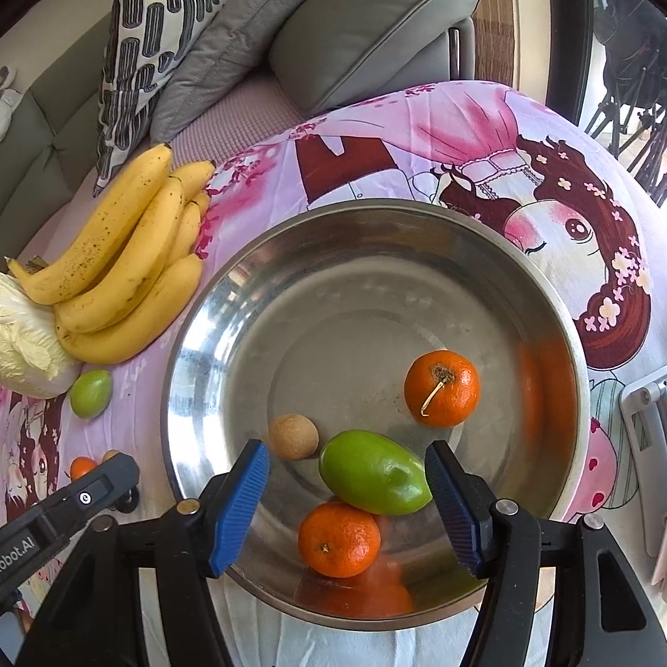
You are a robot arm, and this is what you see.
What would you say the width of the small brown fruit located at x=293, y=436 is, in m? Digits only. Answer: 0.028
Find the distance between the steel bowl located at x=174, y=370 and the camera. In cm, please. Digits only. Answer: 17.6
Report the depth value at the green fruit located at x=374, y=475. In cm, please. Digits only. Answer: 13.2
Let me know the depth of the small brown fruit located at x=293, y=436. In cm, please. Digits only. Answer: 15.7
